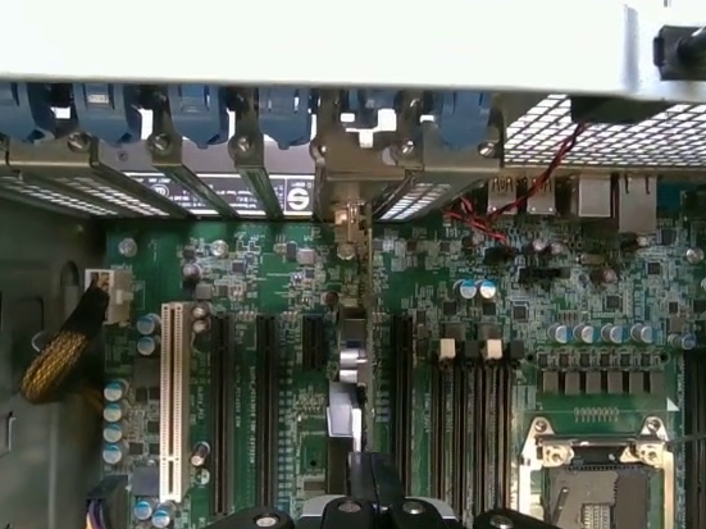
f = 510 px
The distance from the camera to the point at (144, 24) is 81 mm.
Measured from the camera, the farther of the point at (41, 324) and the silver processor socket at pixel (595, 486) is the silver processor socket at pixel (595, 486).
The point at (509, 342) has a depth from the camera of 222 mm.
In camera coordinates, the point at (600, 199) has a depth of 218 mm.
